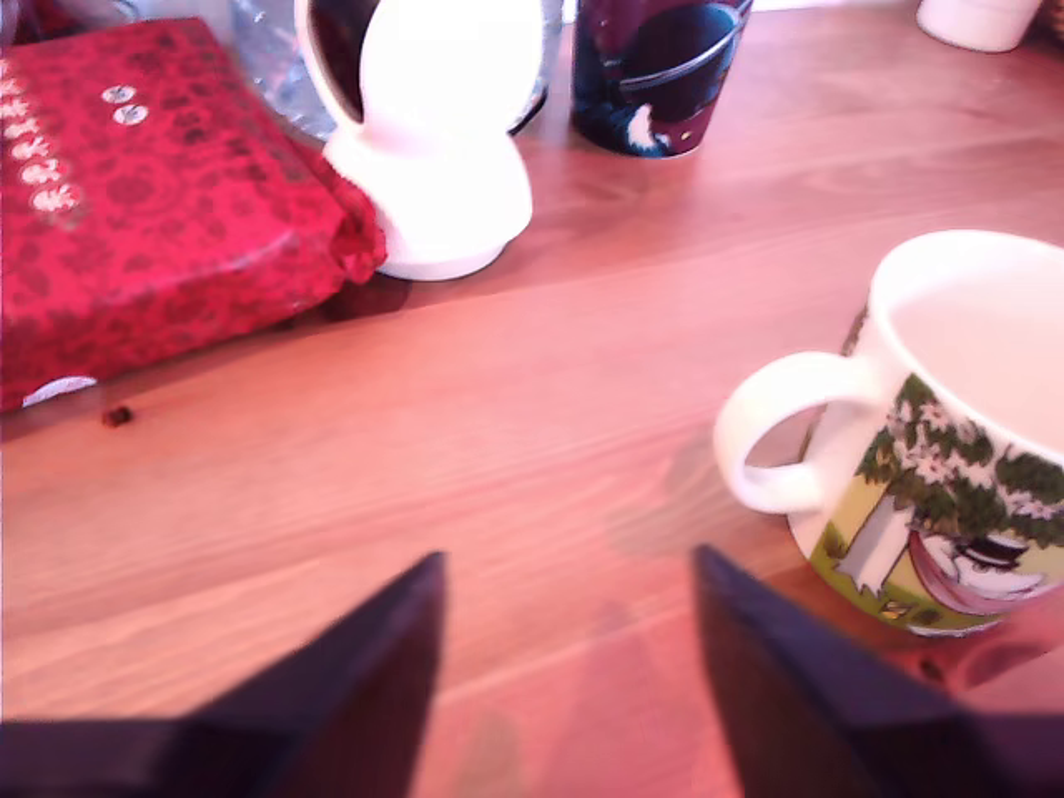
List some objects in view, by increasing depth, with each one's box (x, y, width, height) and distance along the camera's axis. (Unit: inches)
- white mug: [715, 231, 349, 404]; 6.6 in
- red patterned package: [0, 20, 386, 389]; 8.8 in
- white pot: [296, 0, 246, 279]; 9.1 in
- clear plastic bottle: [233, 0, 103, 141]; 12.2 in
- dark cup: [572, 0, 179, 158]; 13.0 in

